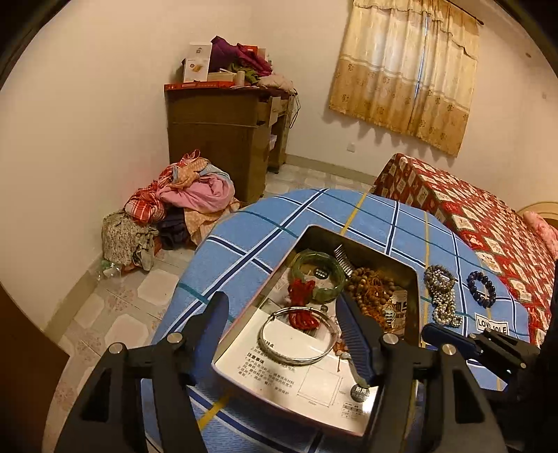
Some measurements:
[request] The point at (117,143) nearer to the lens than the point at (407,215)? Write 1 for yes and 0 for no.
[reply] 0
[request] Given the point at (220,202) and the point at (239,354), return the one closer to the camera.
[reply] the point at (239,354)
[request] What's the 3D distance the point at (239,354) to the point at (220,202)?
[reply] roughly 99.3 cm
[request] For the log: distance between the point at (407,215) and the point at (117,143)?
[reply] roughly 118.0 cm
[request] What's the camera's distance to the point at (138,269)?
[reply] roughly 90.5 cm
